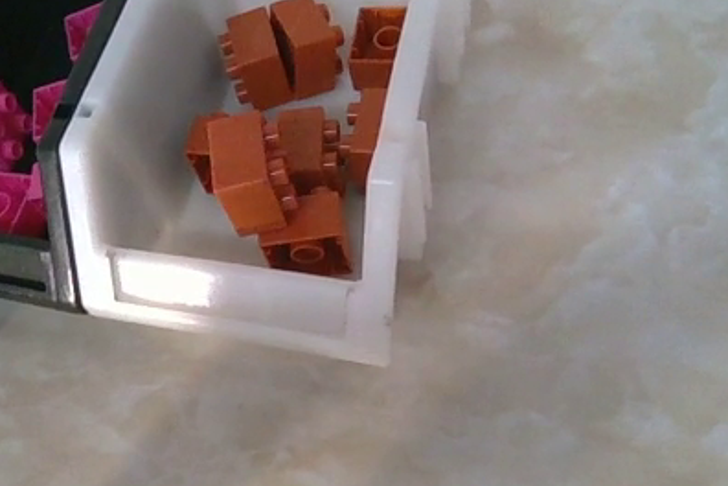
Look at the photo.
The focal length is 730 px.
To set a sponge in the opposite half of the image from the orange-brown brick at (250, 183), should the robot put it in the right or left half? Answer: Right
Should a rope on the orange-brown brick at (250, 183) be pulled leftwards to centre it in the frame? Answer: No
